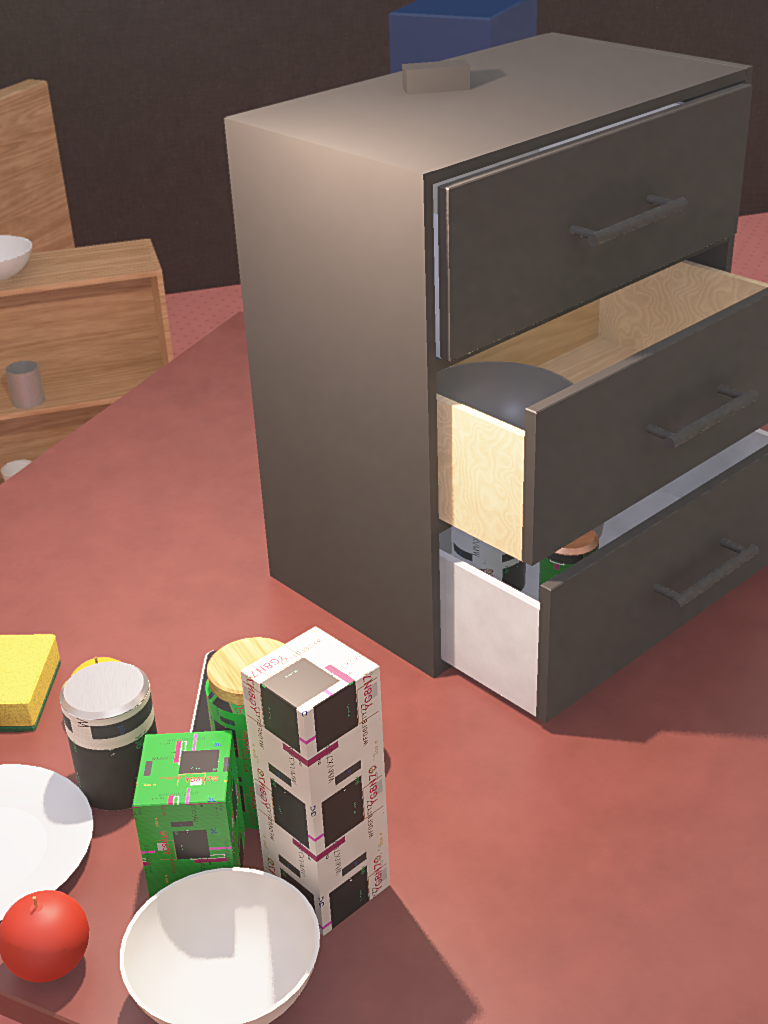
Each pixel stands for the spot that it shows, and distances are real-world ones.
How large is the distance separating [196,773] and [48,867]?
0.552 feet

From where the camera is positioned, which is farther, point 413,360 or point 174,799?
point 413,360

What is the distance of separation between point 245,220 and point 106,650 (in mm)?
449

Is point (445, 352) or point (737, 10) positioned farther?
point (737, 10)

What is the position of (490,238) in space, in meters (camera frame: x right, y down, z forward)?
(0.086, -0.222, 1.058)

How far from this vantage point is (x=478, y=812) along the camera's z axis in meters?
1.10

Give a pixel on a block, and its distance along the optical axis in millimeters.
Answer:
(436, 76), 1199 millimeters

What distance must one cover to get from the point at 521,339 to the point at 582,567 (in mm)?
358

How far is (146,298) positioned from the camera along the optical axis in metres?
2.72

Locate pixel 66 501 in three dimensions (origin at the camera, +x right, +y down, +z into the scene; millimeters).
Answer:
(-380, -13, 1563)

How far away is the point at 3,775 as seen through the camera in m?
1.14

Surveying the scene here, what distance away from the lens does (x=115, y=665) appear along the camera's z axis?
3.639 ft

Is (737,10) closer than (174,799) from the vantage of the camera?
No

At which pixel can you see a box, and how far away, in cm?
(319,772), 91.4 cm

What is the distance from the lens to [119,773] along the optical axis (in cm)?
108.9

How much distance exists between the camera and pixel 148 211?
168.77 inches

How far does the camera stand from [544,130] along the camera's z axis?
108.6cm

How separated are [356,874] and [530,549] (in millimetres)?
302

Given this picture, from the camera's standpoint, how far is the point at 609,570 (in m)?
1.15
